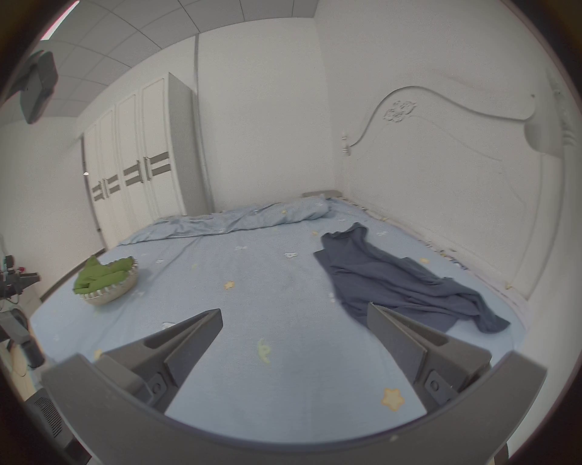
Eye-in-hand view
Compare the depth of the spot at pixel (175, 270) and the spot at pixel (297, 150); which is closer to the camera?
The spot at pixel (175, 270)
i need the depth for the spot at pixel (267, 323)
1.0 feet
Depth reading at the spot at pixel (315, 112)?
5.0 feet
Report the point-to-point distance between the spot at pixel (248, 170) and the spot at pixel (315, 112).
3.4 feet
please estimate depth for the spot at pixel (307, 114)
5.0 feet
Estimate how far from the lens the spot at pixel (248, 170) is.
5.7 feet
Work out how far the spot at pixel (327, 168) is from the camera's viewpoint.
5.8 feet
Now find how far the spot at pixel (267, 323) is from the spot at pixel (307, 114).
6.5 feet
